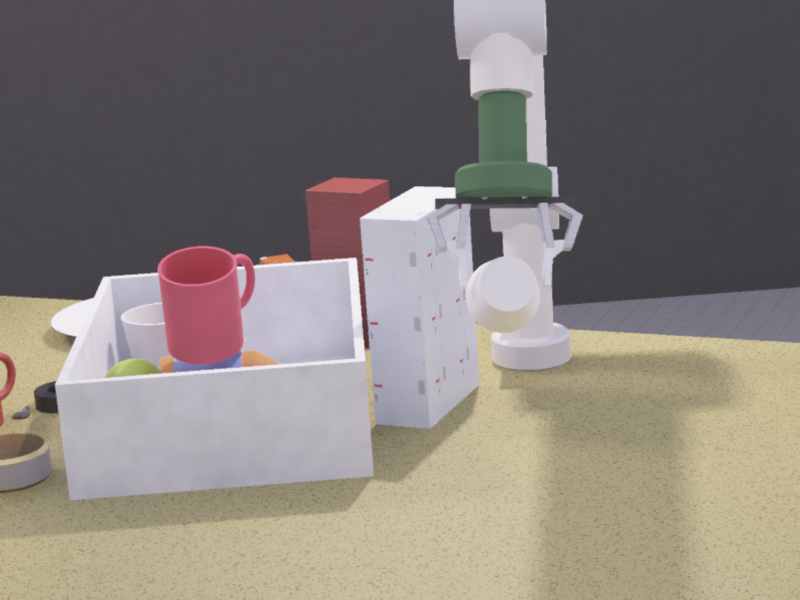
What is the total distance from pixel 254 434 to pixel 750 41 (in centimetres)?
314.9

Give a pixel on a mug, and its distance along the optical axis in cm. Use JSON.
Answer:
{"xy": [204, 306], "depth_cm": 181.2}

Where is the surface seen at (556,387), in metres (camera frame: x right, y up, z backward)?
(0.174, -0.097, -1.948)

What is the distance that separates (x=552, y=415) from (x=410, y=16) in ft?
9.147

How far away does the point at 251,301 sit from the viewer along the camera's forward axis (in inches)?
81.85

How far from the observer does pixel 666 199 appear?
4.672m

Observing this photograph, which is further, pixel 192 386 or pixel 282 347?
pixel 282 347

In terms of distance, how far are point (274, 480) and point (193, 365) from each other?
0.750 feet

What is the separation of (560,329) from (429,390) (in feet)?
0.855

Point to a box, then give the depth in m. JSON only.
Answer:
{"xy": [416, 312], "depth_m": 1.812}

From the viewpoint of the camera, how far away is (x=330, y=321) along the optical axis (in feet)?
6.858

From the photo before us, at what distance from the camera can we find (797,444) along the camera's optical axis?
5.690 ft

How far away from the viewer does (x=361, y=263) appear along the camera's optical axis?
2103 mm

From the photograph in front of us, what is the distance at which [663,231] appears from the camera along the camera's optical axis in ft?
15.405

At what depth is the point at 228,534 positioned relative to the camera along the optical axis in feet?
5.292

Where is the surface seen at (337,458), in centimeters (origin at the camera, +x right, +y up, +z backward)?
(-6.2, -15.6, -172.2)

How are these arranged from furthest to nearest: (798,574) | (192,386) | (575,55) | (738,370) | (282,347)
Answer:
(575,55), (282,347), (738,370), (192,386), (798,574)

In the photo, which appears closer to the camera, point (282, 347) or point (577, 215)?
point (577, 215)

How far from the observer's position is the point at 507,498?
5.417 feet
